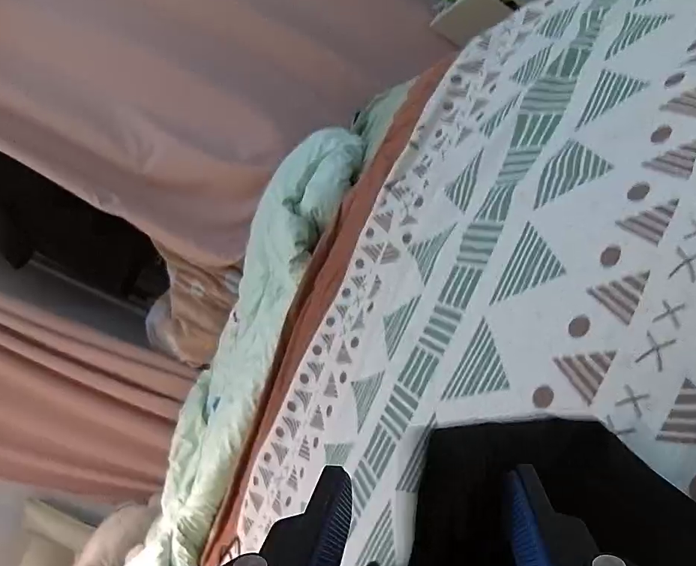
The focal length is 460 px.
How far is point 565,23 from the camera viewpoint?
0.470 m

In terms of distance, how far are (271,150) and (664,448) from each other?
1.305 metres

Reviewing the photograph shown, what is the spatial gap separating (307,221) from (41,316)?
930mm

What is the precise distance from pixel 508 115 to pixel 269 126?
96.9 cm

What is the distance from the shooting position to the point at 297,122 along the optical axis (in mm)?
1347

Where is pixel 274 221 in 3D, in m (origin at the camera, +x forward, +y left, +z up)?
(1.087, 0.175, 0.146)

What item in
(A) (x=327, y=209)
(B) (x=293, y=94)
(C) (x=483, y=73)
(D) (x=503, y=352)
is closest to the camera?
(D) (x=503, y=352)

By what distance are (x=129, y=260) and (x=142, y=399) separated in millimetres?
605

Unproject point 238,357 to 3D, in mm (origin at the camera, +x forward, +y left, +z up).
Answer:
(1219, 295, -191)

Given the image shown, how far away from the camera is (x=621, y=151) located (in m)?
0.280

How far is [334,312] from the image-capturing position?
73.0 centimetres

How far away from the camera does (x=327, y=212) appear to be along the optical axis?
0.996m

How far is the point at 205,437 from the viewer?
121.5 centimetres

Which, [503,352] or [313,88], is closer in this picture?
[503,352]

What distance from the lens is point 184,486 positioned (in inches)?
45.39

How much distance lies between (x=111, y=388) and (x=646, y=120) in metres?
1.429

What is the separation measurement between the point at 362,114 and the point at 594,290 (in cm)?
117.4

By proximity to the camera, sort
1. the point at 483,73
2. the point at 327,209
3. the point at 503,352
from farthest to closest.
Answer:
1. the point at 327,209
2. the point at 483,73
3. the point at 503,352

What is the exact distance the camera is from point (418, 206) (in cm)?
59.8

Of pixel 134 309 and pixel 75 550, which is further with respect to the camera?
pixel 134 309

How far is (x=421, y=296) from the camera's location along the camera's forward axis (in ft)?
1.588

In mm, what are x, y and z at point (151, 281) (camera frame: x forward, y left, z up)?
(1711, 765, 29)

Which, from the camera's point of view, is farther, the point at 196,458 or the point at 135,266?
the point at 135,266
